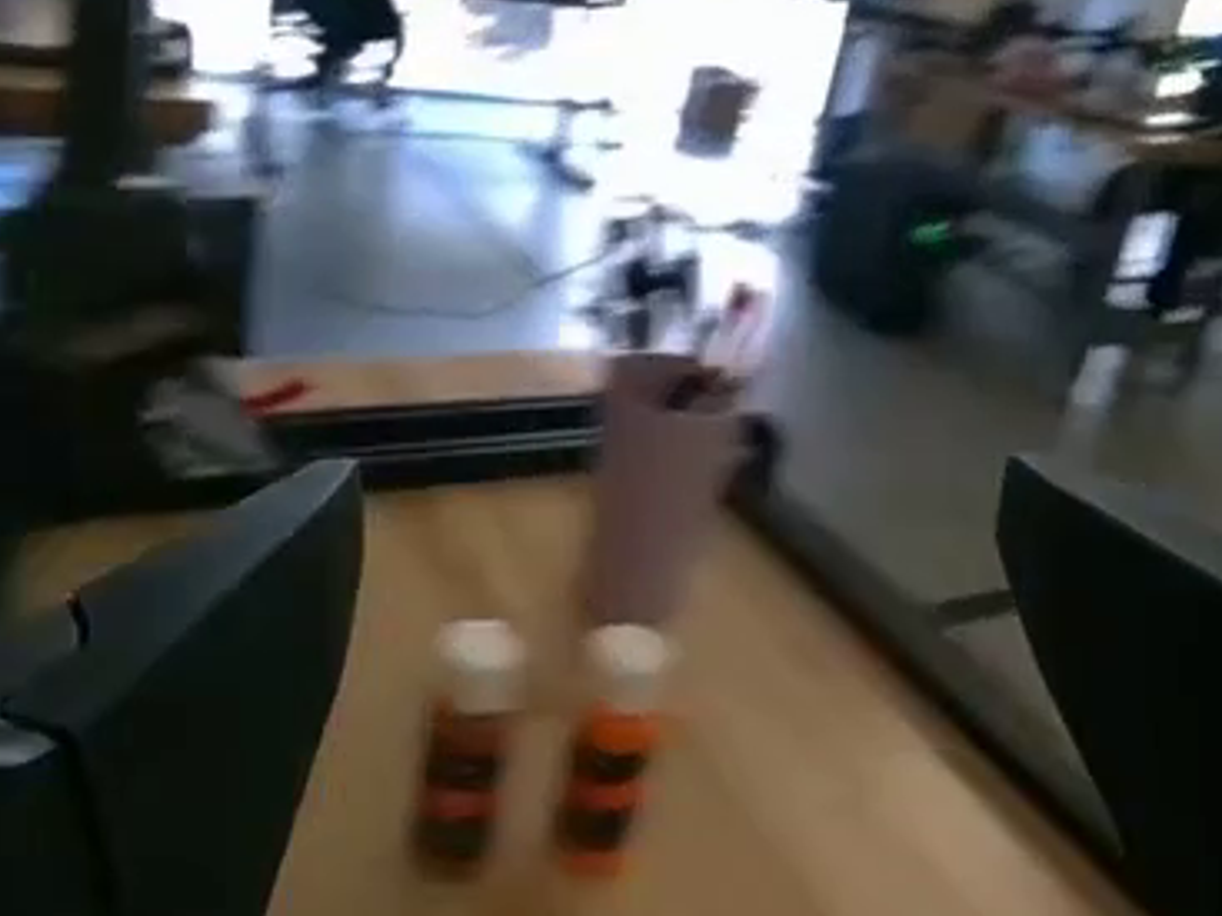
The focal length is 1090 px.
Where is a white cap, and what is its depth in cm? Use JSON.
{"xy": [474, 641], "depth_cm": 38.6}
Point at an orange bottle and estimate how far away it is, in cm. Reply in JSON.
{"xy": [624, 651], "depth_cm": 39.6}
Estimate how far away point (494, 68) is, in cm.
473.6
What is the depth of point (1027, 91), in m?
3.360
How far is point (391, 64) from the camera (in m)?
4.506
